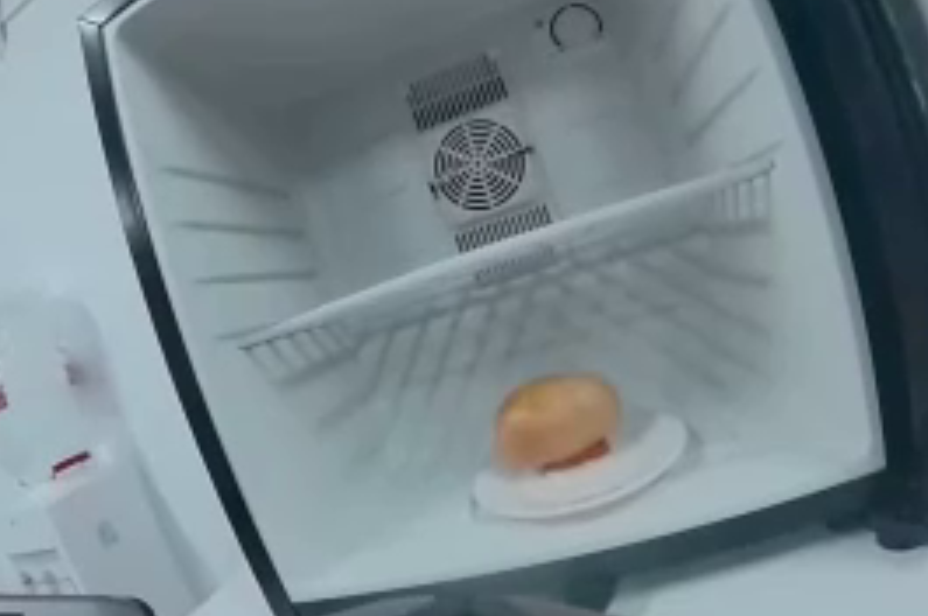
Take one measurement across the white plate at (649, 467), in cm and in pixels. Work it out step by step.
Physical size ≈ 15.2 cm
Edges: (475, 514), (690, 442)
Apparent size = √((690 − 475)² + (514 − 442)²) = 227 px
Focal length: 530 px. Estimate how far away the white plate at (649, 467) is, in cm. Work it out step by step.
Distance from the camera = focal length × physical size ÷ apparent size = 530 × 15.2 ÷ 227 = 35.5 cm
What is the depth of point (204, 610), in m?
0.444
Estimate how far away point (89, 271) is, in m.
1.132
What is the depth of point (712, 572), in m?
0.290
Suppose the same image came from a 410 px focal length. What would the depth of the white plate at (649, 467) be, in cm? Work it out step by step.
Distance from the camera = focal length × physical size ÷ apparent size = 410 × 15.2 ÷ 227 = 27.5 cm
